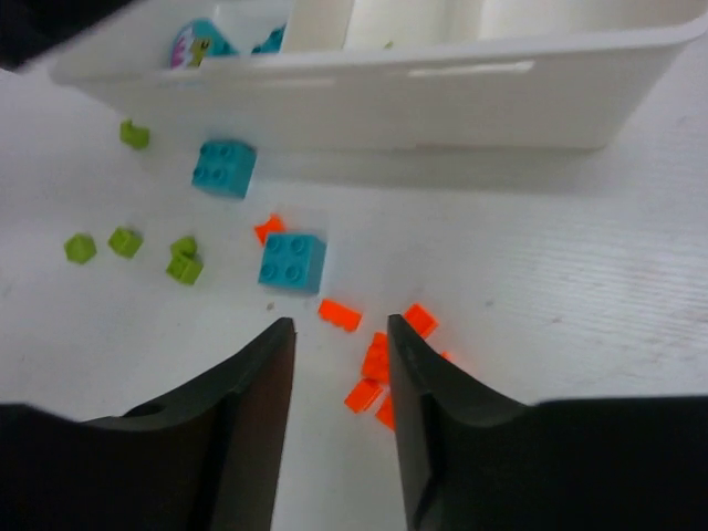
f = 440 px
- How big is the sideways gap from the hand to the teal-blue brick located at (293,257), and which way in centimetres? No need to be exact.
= 3 to the left
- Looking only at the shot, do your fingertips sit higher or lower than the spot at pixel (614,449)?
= Higher
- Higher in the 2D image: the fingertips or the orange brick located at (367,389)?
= The fingertips
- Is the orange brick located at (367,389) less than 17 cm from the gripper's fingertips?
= Yes
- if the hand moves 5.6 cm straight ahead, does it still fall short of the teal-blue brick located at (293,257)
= Yes
